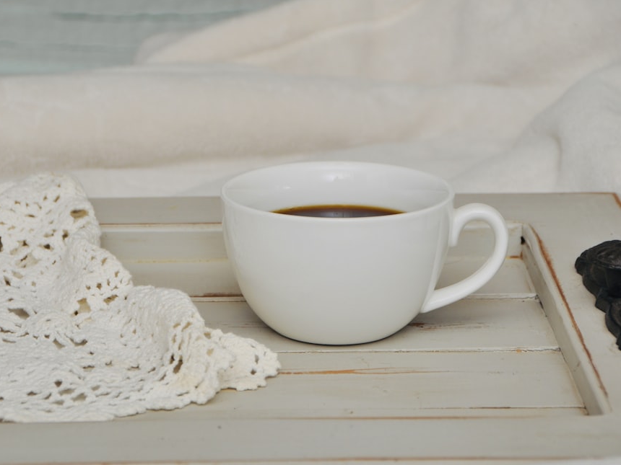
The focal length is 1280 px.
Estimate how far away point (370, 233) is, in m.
0.562
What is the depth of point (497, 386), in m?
0.556
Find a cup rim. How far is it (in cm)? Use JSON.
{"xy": [331, 165], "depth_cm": 64.7}
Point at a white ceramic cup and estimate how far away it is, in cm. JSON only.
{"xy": [346, 250], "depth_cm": 56.4}
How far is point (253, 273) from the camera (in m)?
0.588
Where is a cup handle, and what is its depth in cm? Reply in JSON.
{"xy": [485, 268], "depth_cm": 60.5}
